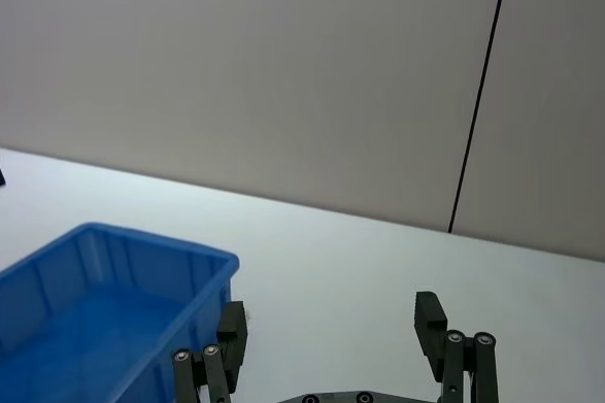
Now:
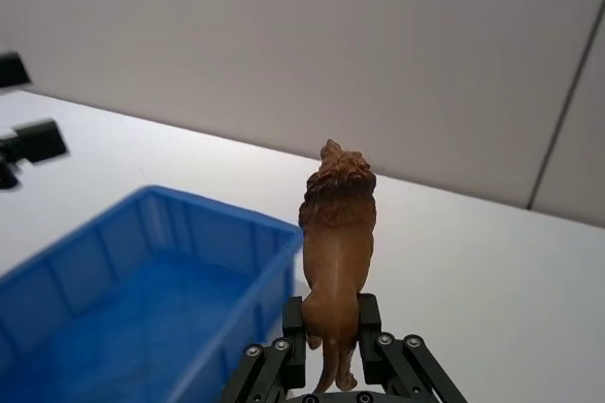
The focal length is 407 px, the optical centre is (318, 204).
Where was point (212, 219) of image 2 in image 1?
[151, 250]
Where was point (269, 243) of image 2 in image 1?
[206, 270]
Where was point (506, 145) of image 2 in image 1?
[423, 176]
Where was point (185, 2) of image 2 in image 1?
[126, 53]
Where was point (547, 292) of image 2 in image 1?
[462, 302]
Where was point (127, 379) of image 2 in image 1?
out of view
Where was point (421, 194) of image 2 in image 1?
[352, 223]
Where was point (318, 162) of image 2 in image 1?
[258, 198]
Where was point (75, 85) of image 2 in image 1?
[13, 130]
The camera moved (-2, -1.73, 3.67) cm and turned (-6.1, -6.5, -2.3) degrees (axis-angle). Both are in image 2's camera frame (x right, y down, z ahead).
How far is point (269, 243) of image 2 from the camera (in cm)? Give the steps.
Match in image 1: (206, 270)
Lens distortion: small
Without the rotation = (206, 270) rotated by (6.1, 6.5, 2.3) degrees = (254, 222)
Parallax in y = 222 - 243 = -21 px
Pixels from centre = 222 - 204 = 18 px
Depth = (focal length · move down - pixels from centre · move ahead) / parallax = (407 · (-1.73) - 18 · 3.67) / (-21) = (-704.11 - 66.06) / (-21) = -770.17 / (-21) = 36.7 cm
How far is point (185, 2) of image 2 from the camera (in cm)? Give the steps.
Match in image 1: (126, 53)
Lens distortion: small
Without the rotation = (126, 53) rotated by (6.1, 6.5, 2.3) degrees = (179, 3)
Parallax in x = 179 - 185 = -6 px, too small to triangulate
Depth ≈ 56.1 cm
